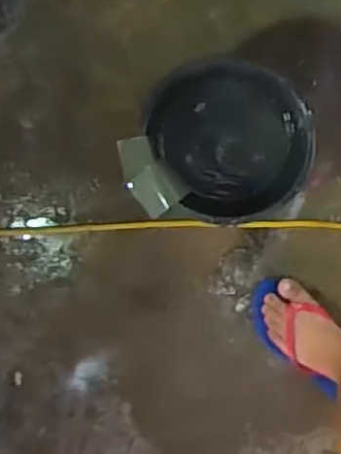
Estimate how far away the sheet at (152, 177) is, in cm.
103.7
